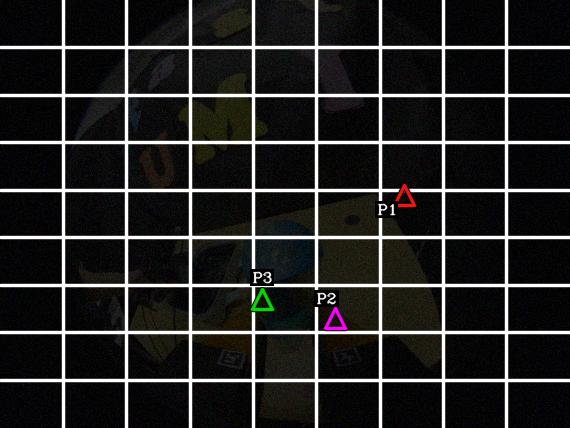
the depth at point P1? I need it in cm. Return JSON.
{"estimate_cm": 72.8}

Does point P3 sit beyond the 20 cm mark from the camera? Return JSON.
{"estimate": false}

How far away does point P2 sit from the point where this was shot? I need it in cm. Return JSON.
{"estimate_cm": 10.4}

